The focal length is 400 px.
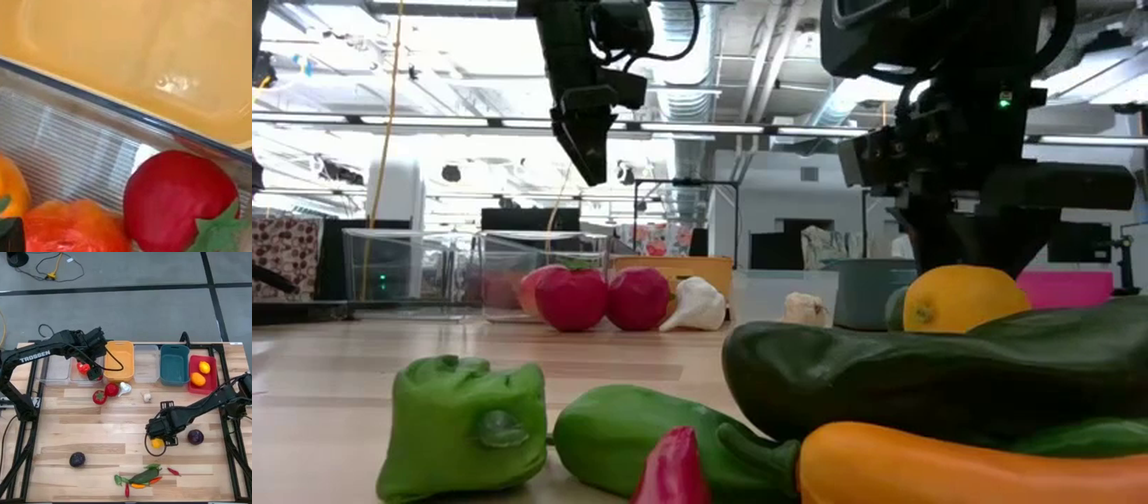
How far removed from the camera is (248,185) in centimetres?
26.7

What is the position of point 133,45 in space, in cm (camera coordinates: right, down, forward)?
(0.5, -5.5, 28.4)

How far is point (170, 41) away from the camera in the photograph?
0.280 metres

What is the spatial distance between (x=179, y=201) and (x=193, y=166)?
0.022 metres

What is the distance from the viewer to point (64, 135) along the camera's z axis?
0.291 m

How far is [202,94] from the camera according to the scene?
27.4cm

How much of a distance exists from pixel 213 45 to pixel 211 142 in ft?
0.388

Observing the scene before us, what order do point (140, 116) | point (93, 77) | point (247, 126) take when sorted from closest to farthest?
point (140, 116), point (247, 126), point (93, 77)

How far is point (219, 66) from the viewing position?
10.75 inches

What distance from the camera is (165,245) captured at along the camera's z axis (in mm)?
209

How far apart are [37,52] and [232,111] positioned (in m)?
0.143

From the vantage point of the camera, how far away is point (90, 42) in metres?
0.290

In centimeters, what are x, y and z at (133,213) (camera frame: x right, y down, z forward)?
(0.4, 4.9, 22.2)

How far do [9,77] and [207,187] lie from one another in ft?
0.554

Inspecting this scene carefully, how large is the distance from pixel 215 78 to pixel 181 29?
0.133 ft

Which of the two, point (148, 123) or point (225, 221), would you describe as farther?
point (225, 221)

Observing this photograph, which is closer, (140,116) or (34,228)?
(140,116)

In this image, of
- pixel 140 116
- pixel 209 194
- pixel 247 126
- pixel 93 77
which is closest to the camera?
pixel 140 116

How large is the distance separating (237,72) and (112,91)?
3.34 inches

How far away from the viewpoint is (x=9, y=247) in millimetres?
92

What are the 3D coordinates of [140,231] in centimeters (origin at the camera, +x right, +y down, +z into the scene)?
(0.8, 5.8, 21.6)

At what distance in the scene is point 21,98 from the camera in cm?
29.7
